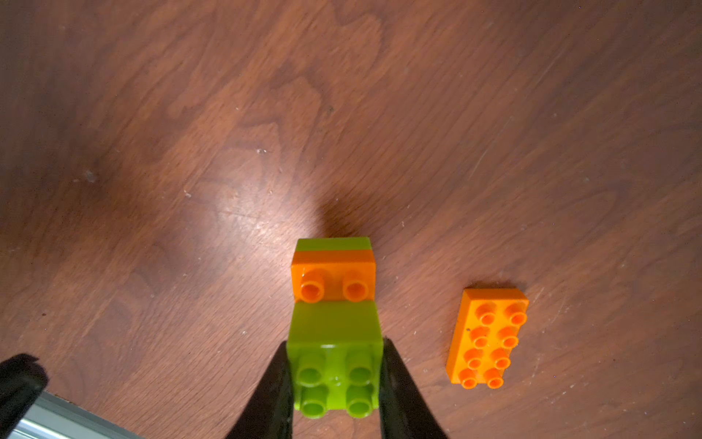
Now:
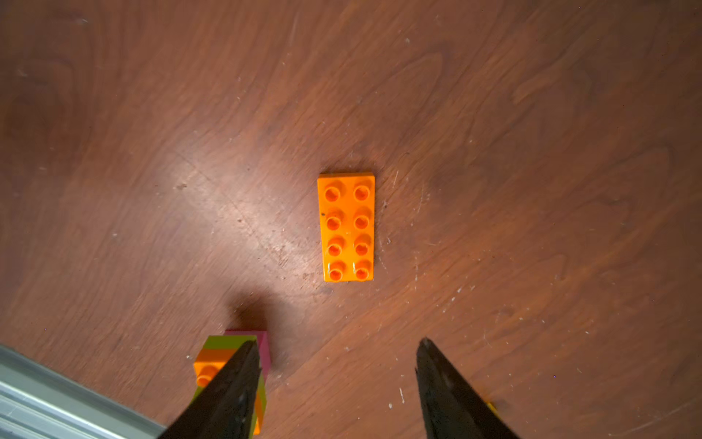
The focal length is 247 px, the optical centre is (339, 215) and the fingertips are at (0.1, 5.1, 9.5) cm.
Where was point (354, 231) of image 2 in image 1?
[500, 348]
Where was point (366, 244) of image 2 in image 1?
[507, 358]
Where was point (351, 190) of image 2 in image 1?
[507, 315]
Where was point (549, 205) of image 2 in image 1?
[682, 319]
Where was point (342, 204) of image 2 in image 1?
[494, 326]
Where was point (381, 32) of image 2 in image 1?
[563, 172]
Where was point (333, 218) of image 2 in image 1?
[483, 337]
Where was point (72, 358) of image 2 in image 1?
[171, 433]
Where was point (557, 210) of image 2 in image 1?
[688, 323]
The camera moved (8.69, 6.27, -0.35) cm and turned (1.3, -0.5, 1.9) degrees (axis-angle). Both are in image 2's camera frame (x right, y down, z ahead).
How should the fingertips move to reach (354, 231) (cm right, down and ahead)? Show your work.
In image 1: (500, 348)
Lens distortion: small
Corrected for the turn = (500, 348) rotated by (-1.3, 0.5, -1.9) degrees = (510, 351)
Parallax in x = 510 - 354 = 156 px
Pixels from centre = 510 - 339 = 171 px
Depth = (focal length * move right - pixels from centre * move ahead) / parallax = (247 * 8.69 - 171 * (-0.35)) / 156 = (2146.43 - (-59.85)) / 156 = 2206.28 / 156 = 14.1 cm
Right of the camera = (x - centre x) * depth / focal length = (354 - 339) * 14.1 / 247 = 0.9 cm
Down from the camera = (y - centre y) * depth / focal length = (231 - 215) * 14.1 / 247 = 0.9 cm
From the fingertips = (right, down, depth) - fingertips = (0.9, 0.9, 14.1) - (0.1, 5.1, 9.5) = (0.8, -4.2, 4.6) cm
Would the fingertips close on that exact spot? no
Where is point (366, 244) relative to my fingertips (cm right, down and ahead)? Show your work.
In image 1: (507, 358)
Lens distortion: small
Corrected for the turn = (507, 358) rotated by (-1.3, 0.5, -1.9) degrees = (517, 361)
Parallax in x = 517 - 366 = 151 px
Pixels from centre = 517 - 339 = 178 px
Depth = (focal length * move right - pixels from centre * move ahead) / parallax = (247 * 8.69 - 178 * (-0.35)) / 151 = (2146.43 - (-62.3)) / 151 = 2208.73 / 151 = 14.6 cm
Right of the camera = (x - centre x) * depth / focal length = (366 - 339) * 14.6 / 247 = 1.6 cm
Down from the camera = (y - centre y) * depth / focal length = (244 - 215) * 14.6 / 247 = 1.7 cm
From the fingertips = (right, down, depth) - fingertips = (1.6, 1.7, 14.6) - (0.1, 5.1, 9.5) = (1.5, -3.4, 5.1) cm
Would the fingertips close on that exact spot? no
